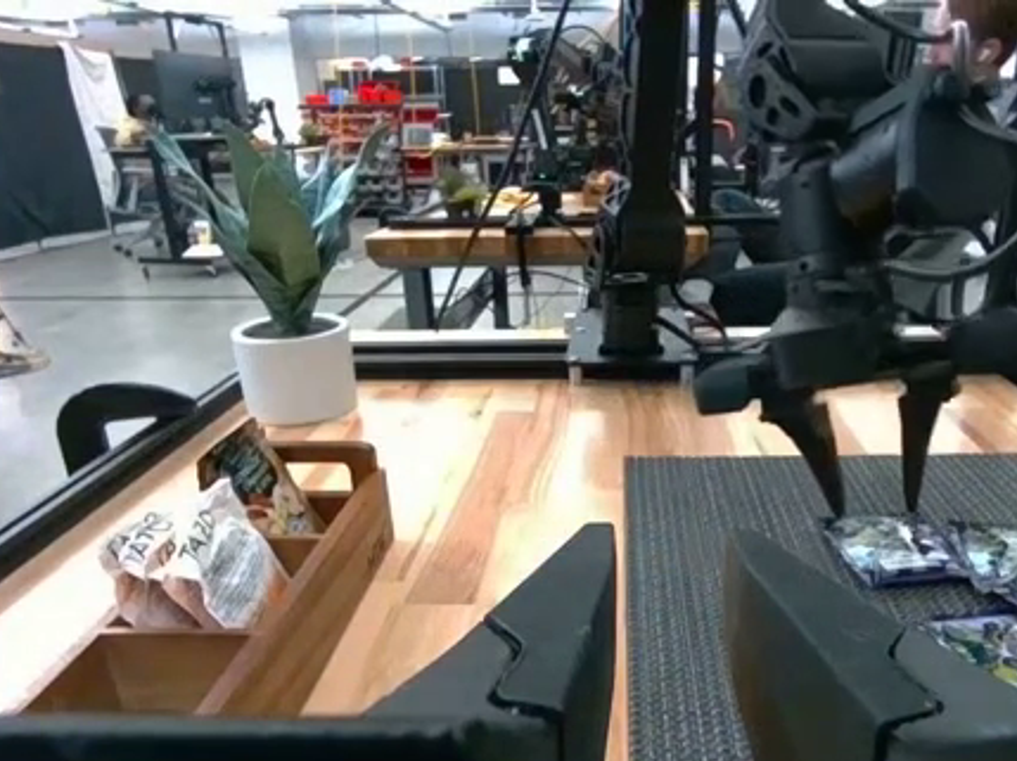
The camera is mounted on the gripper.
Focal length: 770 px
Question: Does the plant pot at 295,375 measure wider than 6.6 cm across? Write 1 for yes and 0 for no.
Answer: 1

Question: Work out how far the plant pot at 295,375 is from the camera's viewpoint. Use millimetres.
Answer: Depth: 658 mm.

